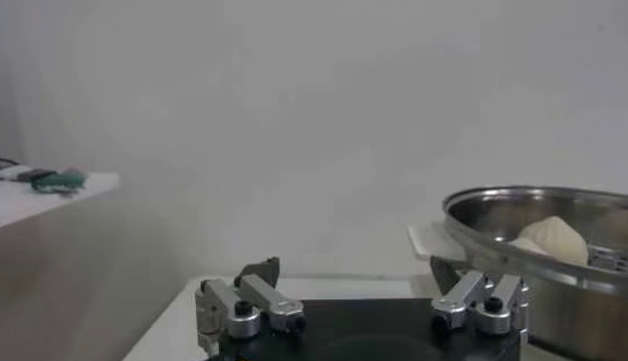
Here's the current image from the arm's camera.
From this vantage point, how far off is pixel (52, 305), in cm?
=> 77.5cm
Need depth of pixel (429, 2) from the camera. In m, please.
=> 0.605m
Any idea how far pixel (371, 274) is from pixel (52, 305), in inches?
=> 25.0in
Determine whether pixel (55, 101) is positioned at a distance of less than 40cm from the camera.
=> no
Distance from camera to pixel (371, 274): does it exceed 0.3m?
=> yes
